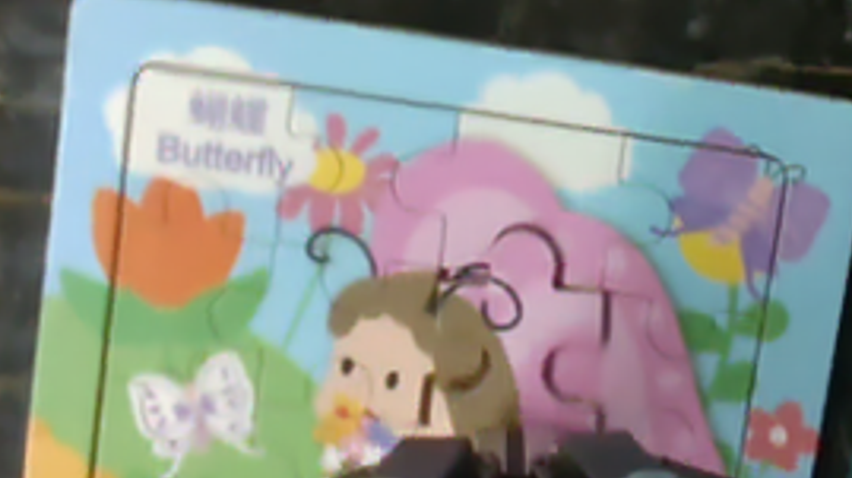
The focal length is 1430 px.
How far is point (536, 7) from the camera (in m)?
0.26
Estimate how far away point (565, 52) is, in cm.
26.3
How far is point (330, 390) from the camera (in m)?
0.27
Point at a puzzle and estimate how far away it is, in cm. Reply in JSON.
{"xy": [400, 235], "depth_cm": 26.5}
